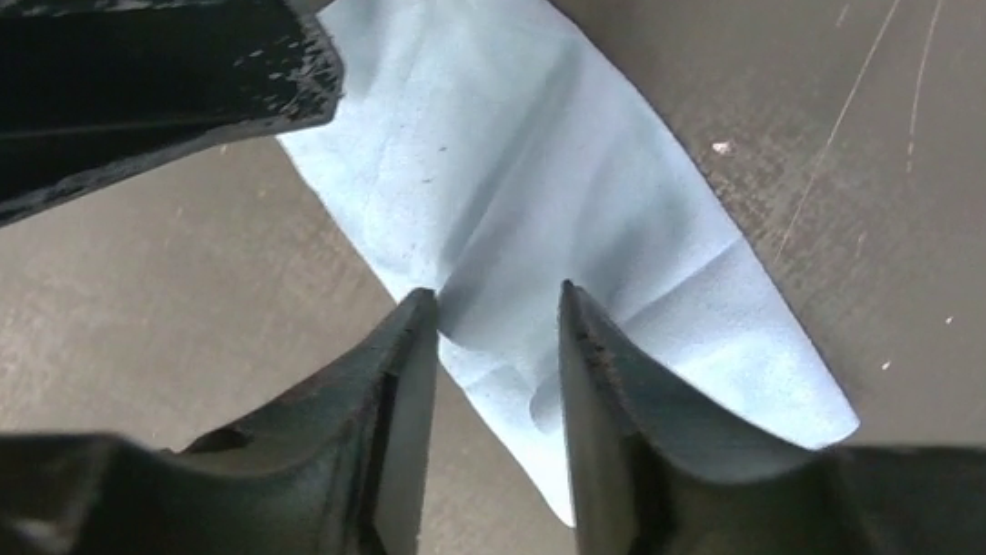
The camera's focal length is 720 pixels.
Give the horizontal offset in the image from the fingertips to the cloth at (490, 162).
Answer:
0.002 metres to the left
Robot, how far forward along the gripper's pointing direction is the cloth from your fingertips?
Answer:
0.025 metres
